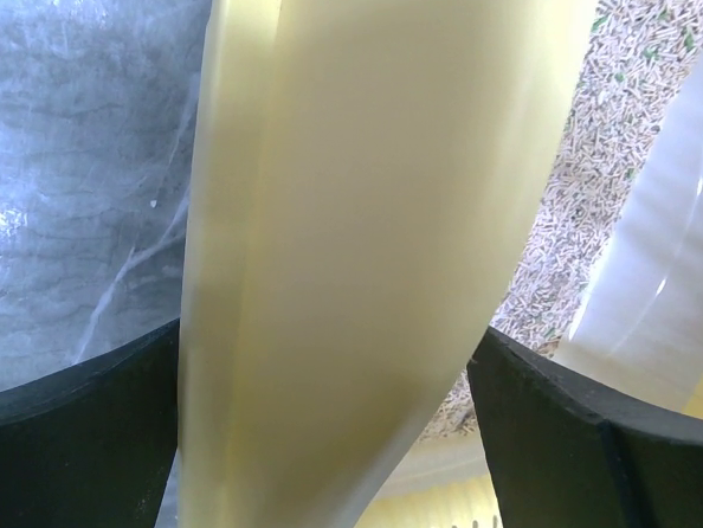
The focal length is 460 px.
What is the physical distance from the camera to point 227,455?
116 mm

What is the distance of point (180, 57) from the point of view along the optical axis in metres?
0.165

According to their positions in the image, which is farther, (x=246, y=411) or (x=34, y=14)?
(x=34, y=14)

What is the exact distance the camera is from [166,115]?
169 millimetres

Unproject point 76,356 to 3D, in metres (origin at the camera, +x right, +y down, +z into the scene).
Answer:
(-0.112, 0.038, 0.186)

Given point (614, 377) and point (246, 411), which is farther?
point (614, 377)

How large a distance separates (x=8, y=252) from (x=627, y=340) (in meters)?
0.331

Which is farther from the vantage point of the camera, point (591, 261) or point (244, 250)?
point (591, 261)

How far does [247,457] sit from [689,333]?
26.7 centimetres

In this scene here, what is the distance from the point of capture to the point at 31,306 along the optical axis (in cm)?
17.2

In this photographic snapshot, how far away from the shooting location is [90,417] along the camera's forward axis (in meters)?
0.086

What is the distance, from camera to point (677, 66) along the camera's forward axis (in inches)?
10.23

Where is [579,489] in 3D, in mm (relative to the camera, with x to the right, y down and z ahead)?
(37, 37, 75)

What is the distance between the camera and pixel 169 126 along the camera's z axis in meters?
0.171

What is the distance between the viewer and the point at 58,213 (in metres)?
0.165

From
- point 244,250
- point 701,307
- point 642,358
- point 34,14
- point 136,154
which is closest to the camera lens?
point 244,250

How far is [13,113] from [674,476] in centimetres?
19.1

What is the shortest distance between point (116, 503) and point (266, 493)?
3.6 cm

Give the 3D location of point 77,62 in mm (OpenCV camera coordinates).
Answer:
(-90, -66, 152)

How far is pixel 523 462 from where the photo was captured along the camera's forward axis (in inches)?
3.89

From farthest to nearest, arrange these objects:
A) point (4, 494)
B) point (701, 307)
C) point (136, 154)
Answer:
point (701, 307) > point (136, 154) > point (4, 494)

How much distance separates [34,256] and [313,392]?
124 mm

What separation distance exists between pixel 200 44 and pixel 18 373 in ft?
0.472
